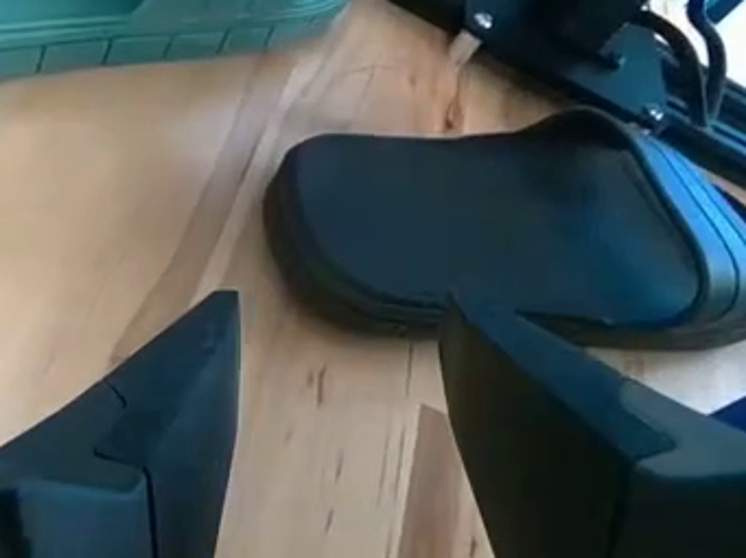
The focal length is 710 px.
After exchanging the two side halves of this picture, would the right half contain the black slide? Answer in JSON.
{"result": "no"}
If the black slide were pushed to the left in the image, would it end up nearer the photo's centre? Answer in JSON.
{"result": "yes"}
